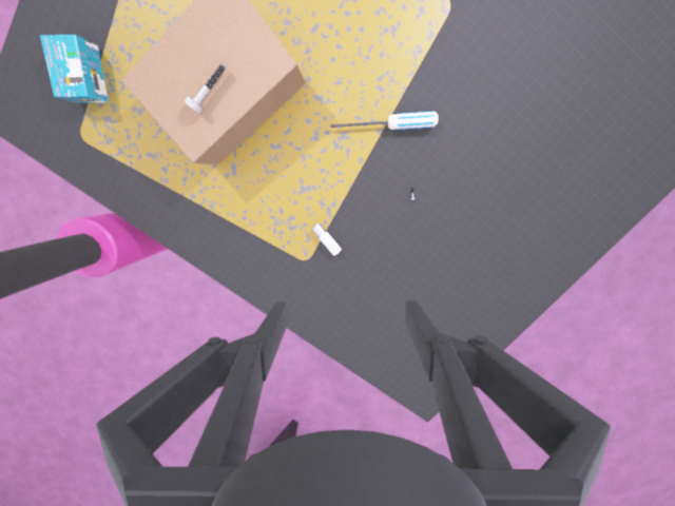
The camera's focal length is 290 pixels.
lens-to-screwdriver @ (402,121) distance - 368 mm
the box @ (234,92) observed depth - 321 mm
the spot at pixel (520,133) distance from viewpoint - 383 mm
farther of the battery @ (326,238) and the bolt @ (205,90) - The battery
